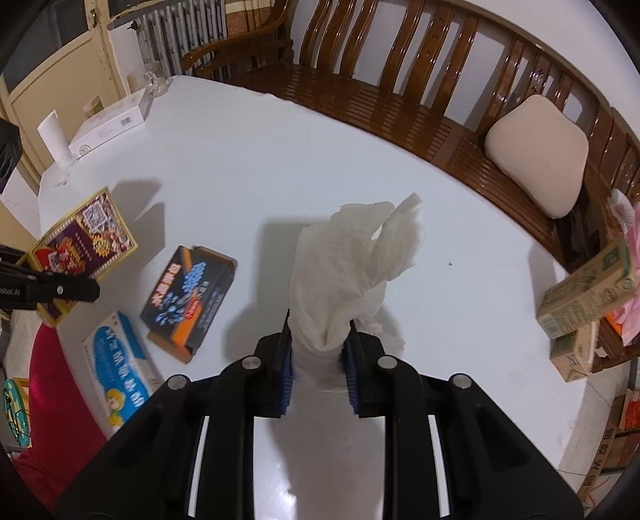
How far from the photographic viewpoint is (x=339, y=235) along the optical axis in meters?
0.115

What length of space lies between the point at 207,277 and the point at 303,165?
17.0cm

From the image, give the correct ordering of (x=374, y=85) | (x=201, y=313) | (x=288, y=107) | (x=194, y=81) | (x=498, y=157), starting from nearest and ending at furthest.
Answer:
(x=201, y=313) < (x=288, y=107) < (x=194, y=81) < (x=498, y=157) < (x=374, y=85)

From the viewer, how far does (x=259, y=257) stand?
0.693 ft

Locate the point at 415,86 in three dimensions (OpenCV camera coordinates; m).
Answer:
(0.399, -0.719, 0.801)

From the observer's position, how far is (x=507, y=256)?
0.742 feet

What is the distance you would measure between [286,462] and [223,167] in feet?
1.004

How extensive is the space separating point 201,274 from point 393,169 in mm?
242

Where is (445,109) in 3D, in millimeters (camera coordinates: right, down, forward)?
(520, -612, 794)

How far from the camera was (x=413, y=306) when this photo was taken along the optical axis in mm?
195

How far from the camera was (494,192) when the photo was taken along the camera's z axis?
62.2cm

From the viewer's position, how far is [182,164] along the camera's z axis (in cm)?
27.0

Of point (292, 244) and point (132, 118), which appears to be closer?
point (292, 244)

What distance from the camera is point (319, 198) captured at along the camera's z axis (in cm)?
24.7

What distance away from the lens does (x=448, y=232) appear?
0.236 metres

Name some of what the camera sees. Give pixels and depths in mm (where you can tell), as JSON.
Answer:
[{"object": "wooden bench", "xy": [400, 100], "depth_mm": 868}, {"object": "beige cushion", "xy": [536, 152]}, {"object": "paper roll", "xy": [54, 136]}, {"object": "white carton", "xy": [112, 124]}, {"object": "crumpled white tissue", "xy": [352, 276], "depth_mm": 105}]

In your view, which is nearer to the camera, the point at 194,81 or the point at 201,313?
the point at 201,313

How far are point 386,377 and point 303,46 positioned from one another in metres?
1.455
